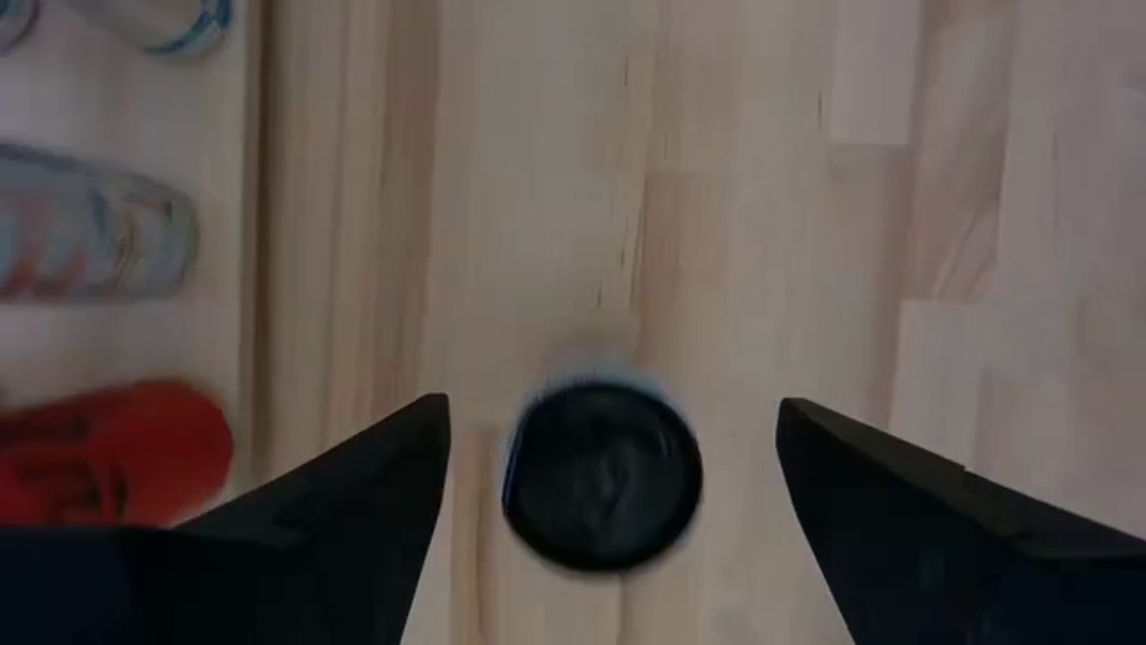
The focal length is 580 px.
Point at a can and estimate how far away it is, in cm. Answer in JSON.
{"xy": [97, 224], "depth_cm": 20.5}
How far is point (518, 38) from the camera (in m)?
0.294
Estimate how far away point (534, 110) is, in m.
0.297
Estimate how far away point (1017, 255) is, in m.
0.302
